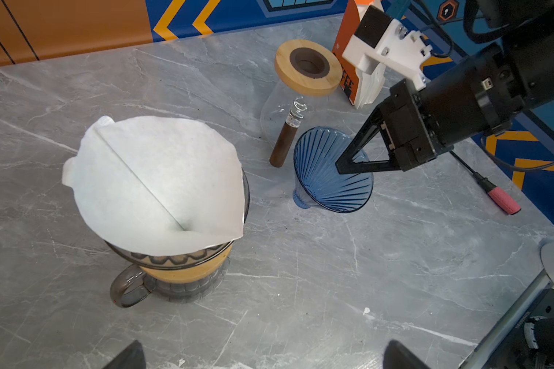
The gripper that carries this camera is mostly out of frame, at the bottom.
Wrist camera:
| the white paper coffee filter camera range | 20.0 cm |
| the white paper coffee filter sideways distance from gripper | 8.4 cm left |
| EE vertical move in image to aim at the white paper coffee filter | up |
